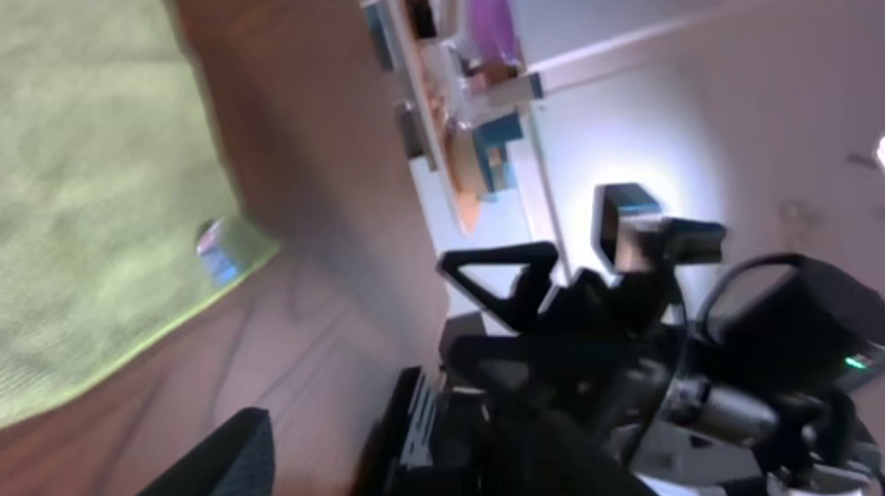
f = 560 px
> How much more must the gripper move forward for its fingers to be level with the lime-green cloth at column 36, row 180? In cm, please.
roughly 14.9 cm
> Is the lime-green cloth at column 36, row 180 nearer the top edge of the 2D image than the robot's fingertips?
yes
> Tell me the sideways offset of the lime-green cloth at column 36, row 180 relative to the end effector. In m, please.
left 0.152 m
